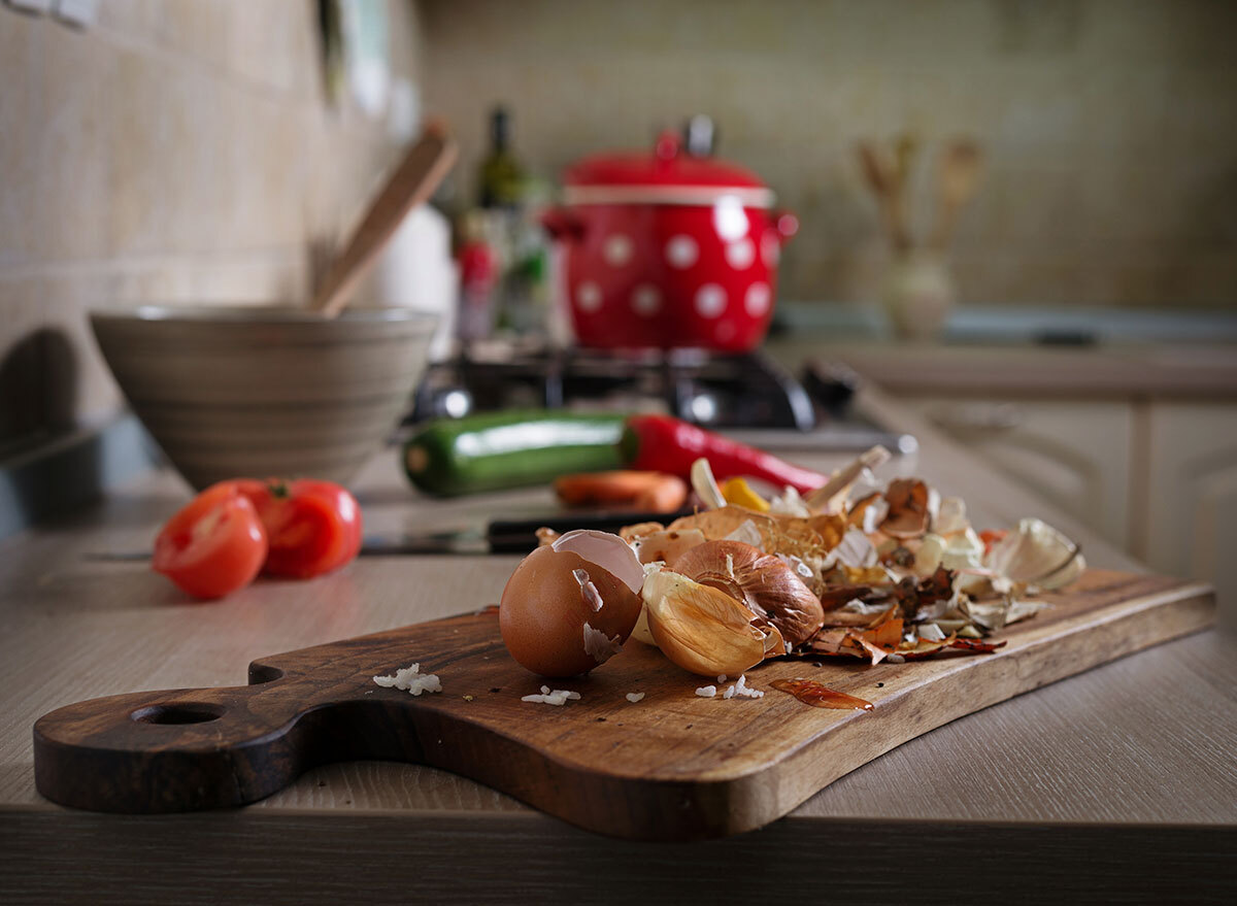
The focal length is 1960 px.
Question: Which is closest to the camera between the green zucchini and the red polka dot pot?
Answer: The green zucchini

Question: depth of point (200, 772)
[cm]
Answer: 77 centimeters

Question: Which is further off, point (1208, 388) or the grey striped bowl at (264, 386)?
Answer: Point (1208, 388)

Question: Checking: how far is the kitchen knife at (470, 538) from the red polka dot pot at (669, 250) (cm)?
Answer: 75 centimeters

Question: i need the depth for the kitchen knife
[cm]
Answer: 113 centimeters

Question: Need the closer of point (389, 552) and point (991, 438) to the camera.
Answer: Point (389, 552)

